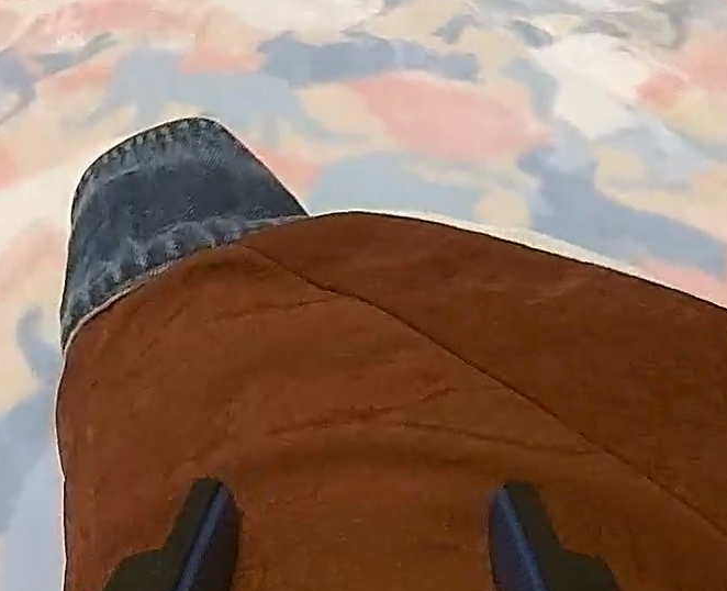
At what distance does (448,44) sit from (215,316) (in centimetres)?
34.4

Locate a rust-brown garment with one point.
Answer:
[494,413]

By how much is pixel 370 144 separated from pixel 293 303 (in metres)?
0.208

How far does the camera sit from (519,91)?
0.401 m

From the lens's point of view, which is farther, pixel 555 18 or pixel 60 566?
pixel 555 18

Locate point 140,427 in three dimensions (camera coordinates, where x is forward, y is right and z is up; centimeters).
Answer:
(15.3, -5.3, -3.1)

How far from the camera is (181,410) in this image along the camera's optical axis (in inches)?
5.94

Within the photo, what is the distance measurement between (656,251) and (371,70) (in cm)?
21.9

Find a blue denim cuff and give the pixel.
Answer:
[165, 204]

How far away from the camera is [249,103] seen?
0.394 meters

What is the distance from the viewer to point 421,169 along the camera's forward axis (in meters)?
0.341

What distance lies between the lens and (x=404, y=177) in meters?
0.338

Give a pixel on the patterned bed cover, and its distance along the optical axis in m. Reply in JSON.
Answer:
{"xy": [494, 62], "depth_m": 0.428}

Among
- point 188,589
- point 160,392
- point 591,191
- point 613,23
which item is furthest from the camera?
point 613,23

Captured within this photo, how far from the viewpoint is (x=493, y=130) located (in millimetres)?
370

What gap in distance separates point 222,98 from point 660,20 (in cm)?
35.7

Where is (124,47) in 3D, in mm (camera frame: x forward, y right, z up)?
(463, -179, 187)

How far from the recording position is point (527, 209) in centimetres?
31.9

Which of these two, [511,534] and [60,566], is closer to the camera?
[511,534]

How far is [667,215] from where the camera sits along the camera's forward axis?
0.316 m
